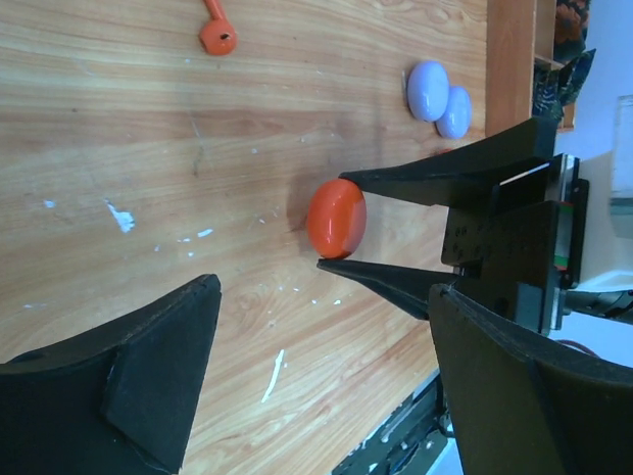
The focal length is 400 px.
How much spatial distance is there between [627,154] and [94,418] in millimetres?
166

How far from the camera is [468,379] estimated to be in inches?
4.12

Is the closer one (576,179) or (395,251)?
(576,179)

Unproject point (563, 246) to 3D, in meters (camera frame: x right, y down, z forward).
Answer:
(0.105, 0.004, 0.167)

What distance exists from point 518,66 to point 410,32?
0.181 meters

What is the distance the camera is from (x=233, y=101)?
0.690 ft

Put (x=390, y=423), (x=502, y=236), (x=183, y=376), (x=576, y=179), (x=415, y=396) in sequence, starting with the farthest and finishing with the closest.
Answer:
(x=415, y=396) → (x=390, y=423) → (x=502, y=236) → (x=576, y=179) → (x=183, y=376)

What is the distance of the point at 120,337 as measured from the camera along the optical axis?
88 mm

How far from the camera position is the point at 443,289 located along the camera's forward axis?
13.1cm

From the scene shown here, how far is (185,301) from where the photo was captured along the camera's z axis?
0.116m

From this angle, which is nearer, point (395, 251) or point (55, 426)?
point (55, 426)

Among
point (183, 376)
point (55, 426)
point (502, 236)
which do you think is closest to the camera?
point (55, 426)

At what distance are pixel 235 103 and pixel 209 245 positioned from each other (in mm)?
76

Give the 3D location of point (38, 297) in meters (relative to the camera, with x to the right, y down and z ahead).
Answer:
(-0.108, 0.023, 0.154)

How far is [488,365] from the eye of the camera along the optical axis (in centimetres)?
9.2

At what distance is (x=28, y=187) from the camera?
14.8 cm

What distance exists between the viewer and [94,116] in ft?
0.532

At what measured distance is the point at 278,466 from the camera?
0.267 m

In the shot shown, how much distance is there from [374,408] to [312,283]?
6.02 inches

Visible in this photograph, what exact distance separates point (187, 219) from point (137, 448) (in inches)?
4.97

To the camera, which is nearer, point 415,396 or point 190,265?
point 190,265

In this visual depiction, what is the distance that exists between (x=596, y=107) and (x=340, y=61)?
1.838 ft

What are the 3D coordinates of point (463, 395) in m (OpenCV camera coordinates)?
(0.040, 0.043, 0.108)
